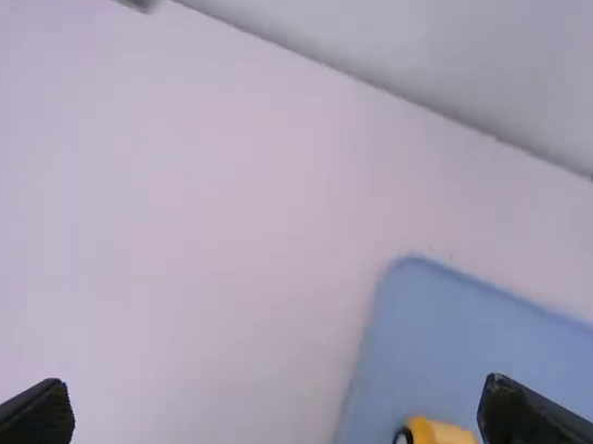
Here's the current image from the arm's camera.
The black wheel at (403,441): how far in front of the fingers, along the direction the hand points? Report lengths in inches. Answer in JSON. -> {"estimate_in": 6}
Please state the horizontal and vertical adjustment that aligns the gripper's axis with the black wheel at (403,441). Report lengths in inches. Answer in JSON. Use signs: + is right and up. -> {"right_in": 4, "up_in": -8}
